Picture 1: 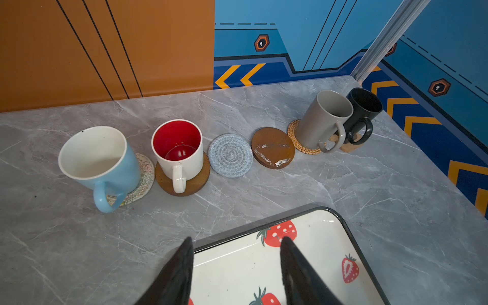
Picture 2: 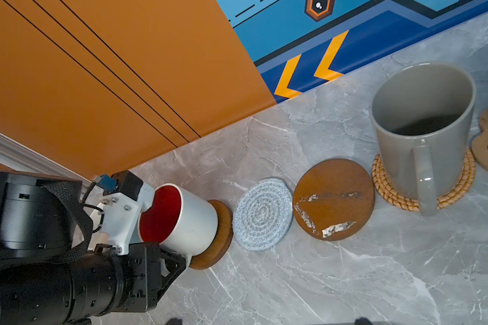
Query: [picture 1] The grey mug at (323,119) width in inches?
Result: Just about 3.6 in.
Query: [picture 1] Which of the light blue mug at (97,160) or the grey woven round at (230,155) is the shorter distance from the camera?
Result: The light blue mug is closer.
